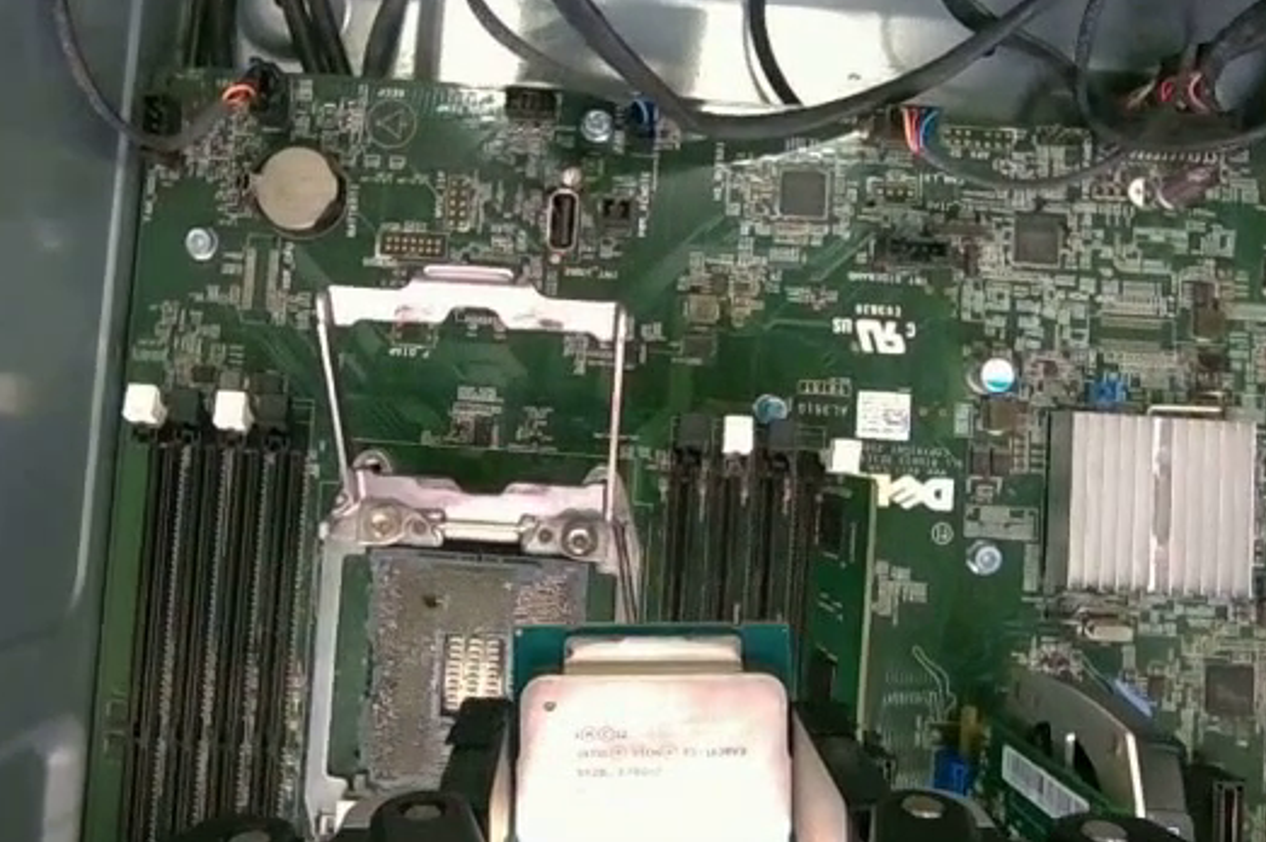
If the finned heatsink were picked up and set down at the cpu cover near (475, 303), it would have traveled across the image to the left.
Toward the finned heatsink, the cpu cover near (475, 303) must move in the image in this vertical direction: down.
